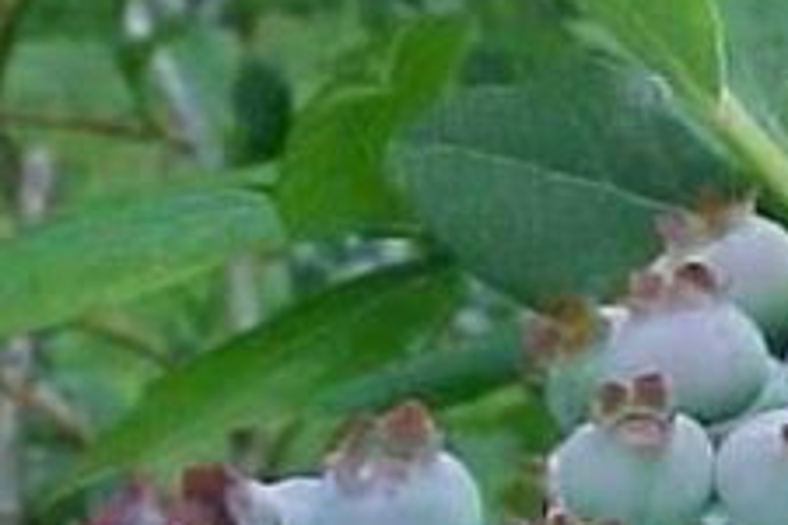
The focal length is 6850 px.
i need the depth for the blueberry at (394, 505)
Report lengths in centimeters. Answer in a sentence.
Answer:
In this image, the depth of the blueberry at (394, 505) is roughly 54.9 cm.
i need the depth for the yellow-green young leaf at (278, 369)
Report lengths in centimeters. Answer in a sentence.
Answer:
In this image, the depth of the yellow-green young leaf at (278, 369) is roughly 68.3 cm.
i need the depth for the spot at (474, 141)
Report lengths in centimeters. Answer in a sentence.
Answer:
In this image, the depth of the spot at (474, 141) is roughly 63.1 cm.
i need the depth for the spot at (716, 351)
Report lengths in centimeters. Answer in a sentence.
Answer:
In this image, the depth of the spot at (716, 351) is roughly 55.8 cm.
i need the depth for the spot at (607, 257)
Report lengths in centimeters. Answer in a sentence.
Answer:
In this image, the depth of the spot at (607, 257) is roughly 62.4 cm.
i need the depth for the spot at (460, 229)
Report lengths in centimeters. Answer in a sentence.
Answer:
In this image, the depth of the spot at (460, 229) is roughly 63.0 cm.
So how far is the yellow-green young leaf at (278, 369) from the spot at (474, 141)? Report lengths in centimeters. Answer in a sentence.
Answer:
Taking depth into account, the yellow-green young leaf at (278, 369) and the spot at (474, 141) are 6.0 cm apart.
how far is it the spot at (607, 257) to the spot at (460, 229)
Report lengths in centimeters. Answer in a sentence.
Answer:
From the spot at (607, 257) to the spot at (460, 229) it is 1.5 cm.
